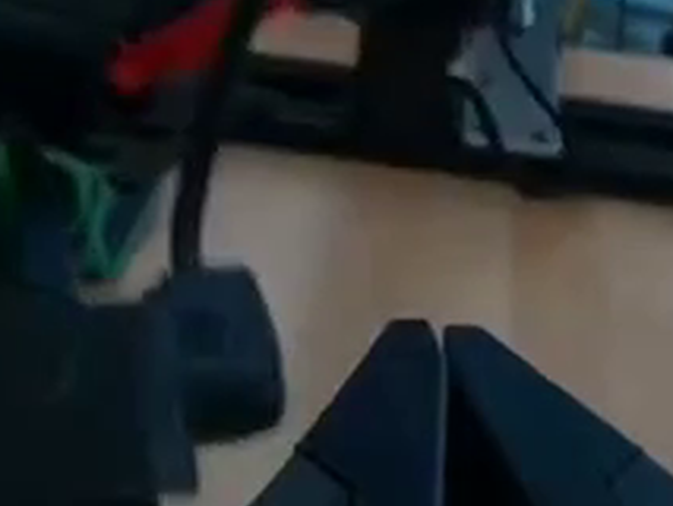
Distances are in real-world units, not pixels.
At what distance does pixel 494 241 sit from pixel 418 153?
0.068 m

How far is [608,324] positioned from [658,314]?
0.085 ft

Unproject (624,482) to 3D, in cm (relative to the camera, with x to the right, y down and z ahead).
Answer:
(1.9, 1.5, 7.0)

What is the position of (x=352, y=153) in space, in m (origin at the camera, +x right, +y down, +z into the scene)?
(0.008, -0.052, 0.530)

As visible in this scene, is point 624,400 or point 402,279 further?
point 402,279

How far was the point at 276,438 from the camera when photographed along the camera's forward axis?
1.237 feet

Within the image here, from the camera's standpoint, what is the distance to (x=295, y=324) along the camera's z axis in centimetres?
42.7

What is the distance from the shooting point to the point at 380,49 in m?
0.505

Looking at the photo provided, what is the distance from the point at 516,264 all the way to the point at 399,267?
5.4cm

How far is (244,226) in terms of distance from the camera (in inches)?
18.75

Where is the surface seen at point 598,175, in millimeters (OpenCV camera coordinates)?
(130, -39, 511)

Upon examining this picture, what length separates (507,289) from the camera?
0.455m

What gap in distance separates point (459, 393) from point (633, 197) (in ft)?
1.489

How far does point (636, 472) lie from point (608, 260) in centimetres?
41.9

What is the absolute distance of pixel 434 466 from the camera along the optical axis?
0.245 feet

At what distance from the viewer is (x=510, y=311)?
1.453ft

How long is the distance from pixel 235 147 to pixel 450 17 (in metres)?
0.129

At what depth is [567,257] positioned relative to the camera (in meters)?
0.478

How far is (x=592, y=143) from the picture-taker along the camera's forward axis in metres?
0.530
